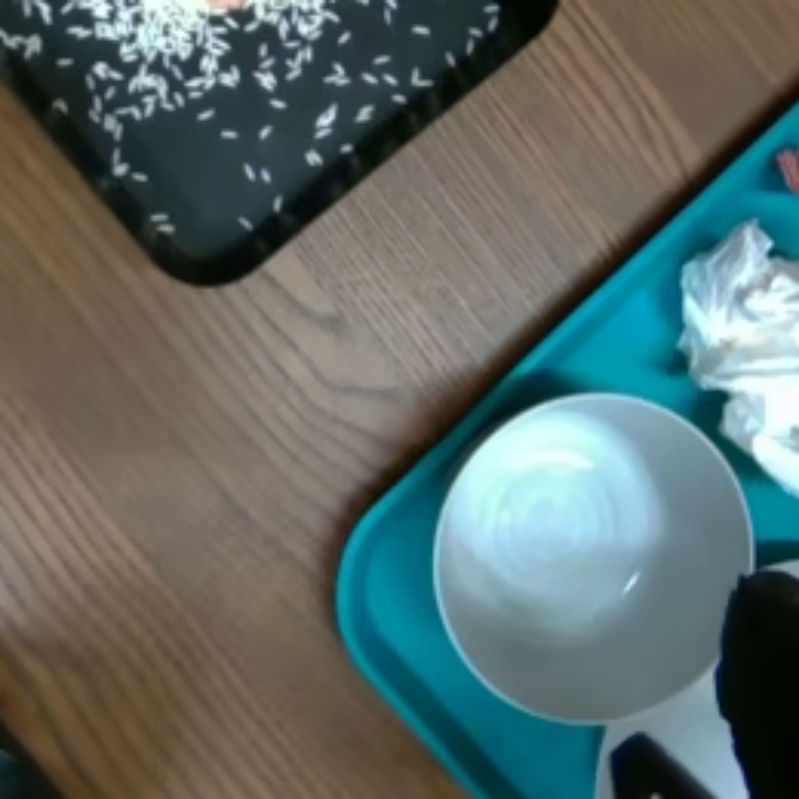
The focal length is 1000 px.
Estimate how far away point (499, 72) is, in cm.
40.6
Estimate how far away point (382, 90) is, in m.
0.399
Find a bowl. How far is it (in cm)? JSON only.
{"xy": [594, 542], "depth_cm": 40.0}
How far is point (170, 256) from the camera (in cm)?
39.2
